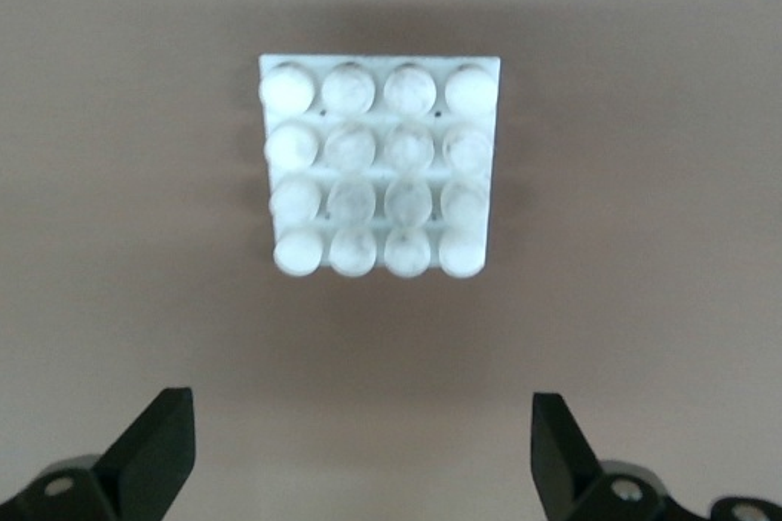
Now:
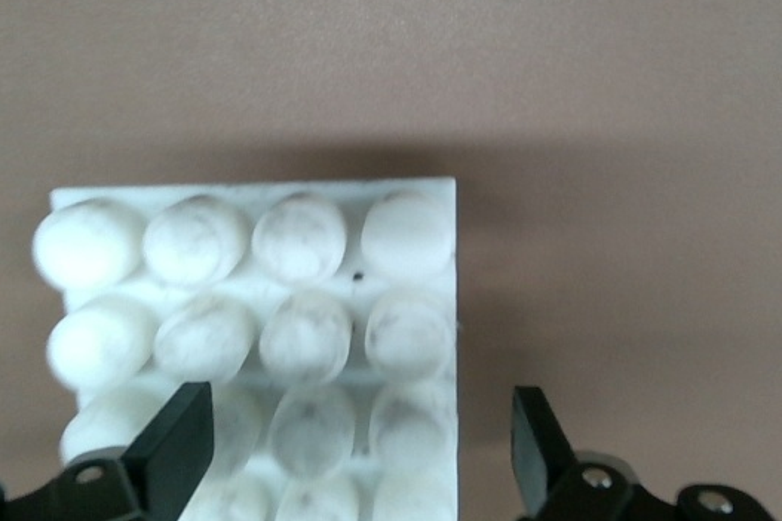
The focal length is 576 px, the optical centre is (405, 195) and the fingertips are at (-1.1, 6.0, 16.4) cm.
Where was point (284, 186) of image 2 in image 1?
[398, 58]
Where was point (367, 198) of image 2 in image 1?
[448, 67]
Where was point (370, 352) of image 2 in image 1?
[446, 156]
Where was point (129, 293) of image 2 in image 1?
[305, 118]
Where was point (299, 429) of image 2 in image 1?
[403, 198]
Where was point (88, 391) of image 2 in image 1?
[286, 172]
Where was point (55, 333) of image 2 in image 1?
[271, 138]
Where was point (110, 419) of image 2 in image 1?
[297, 190]
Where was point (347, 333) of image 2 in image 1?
[432, 145]
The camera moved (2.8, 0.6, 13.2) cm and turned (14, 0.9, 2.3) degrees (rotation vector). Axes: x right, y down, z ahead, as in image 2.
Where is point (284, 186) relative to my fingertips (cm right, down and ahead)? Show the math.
Same point in image 1: (398, 58)
Lens distortion: small
Without the rotation = (398, 58) rotated by (-14, -0.9, -2.3) degrees = (387, 202)
Disparity in x = 387 - 284 = 103 px
Pixels from centre = 387 - 405 = -18 px
Depth = (focal length · move right - pixels from centre · move ahead) / disparity = (576 · 2.8 - (-18) · 13.2) / 103 = (1612.8 - (-237.6)) / 103 = 1850.4 / 103 = 18.0 cm
Right of the camera = (x - centre x) · depth / focal length = (284 - 405) · 18.0 / 576 = -3.8 cm
Down from the camera = (y - centre y) · depth / focal length = (186 - 195) · 18.0 / 576 = -0.3 cm
From the fingertips = (right, down, depth) - fingertips = (-3.8, -0.3, 18.0) - (-1.1, 6.0, 16.4) = (-2.7, -6.3, 1.6) cm
Is that point where the fingertips would close? no
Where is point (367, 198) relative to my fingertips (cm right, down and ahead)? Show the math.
Same point in image 1: (448, 67)
Lens distortion: small
Without the rotation = (448, 67) rotated by (-14, -0.9, -2.3) degrees = (436, 208)
Disparity in x = 436 - 367 = 69 px
Pixels from centre = 436 - 405 = 31 px
Depth = (focal length · move right - pixels from centre · move ahead) / disparity = (576 · 2.8 - 31 · 13.2) / 69 = (1612.8 - 409.2) / 69 = 1203.6 / 69 = 17.4 cm
Right of the camera = (x - centre x) · depth / focal length = (367 - 405) · 17.4 / 576 = -1.1 cm
Down from the camera = (y - centre y) · depth / focal length = (198 - 195) · 17.4 / 576 = 0.1 cm
From the fingertips = (right, down, depth) - fingertips = (-1.1, 0.1, 17.4) - (-1.1, 6.0, 16.4) = (0.0, -5.9, 1.0) cm
Is that point where the fingertips would close? no
